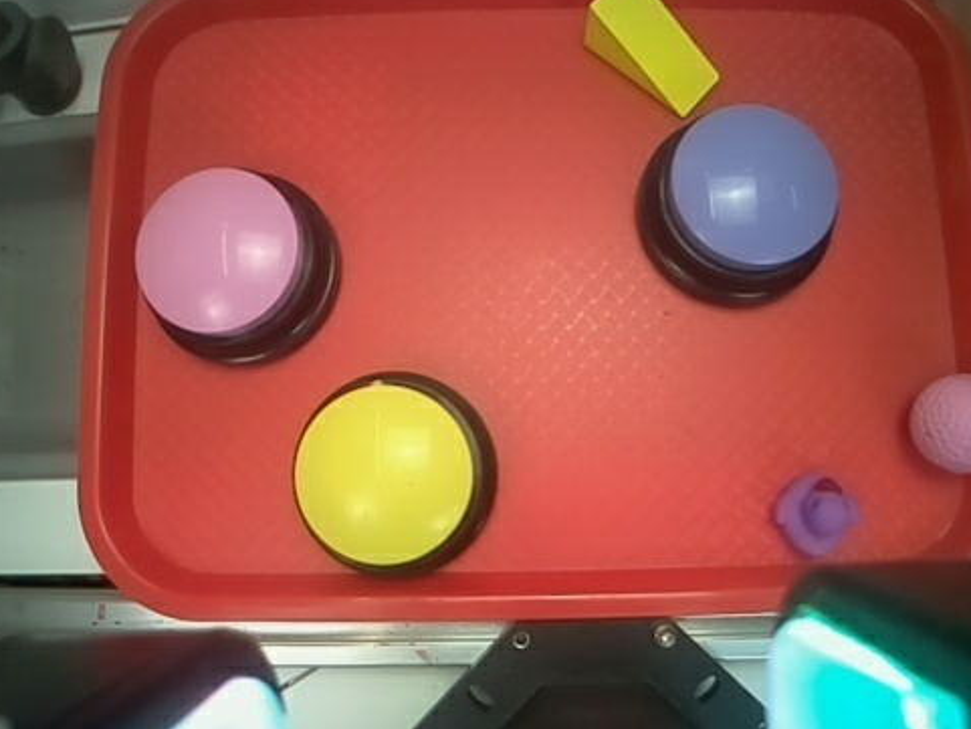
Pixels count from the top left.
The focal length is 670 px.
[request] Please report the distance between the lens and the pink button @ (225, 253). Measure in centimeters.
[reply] Close to 26.8 cm.
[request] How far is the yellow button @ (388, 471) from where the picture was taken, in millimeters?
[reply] About 256 mm from the camera.
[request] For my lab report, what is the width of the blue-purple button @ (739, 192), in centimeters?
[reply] Something like 7.3 cm.
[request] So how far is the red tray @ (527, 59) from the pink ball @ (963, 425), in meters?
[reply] Approximately 0.252 m.
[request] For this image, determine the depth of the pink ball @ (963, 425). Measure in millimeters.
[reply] About 261 mm from the camera.
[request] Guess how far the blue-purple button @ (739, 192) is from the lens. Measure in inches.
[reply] It's 10.5 in away.
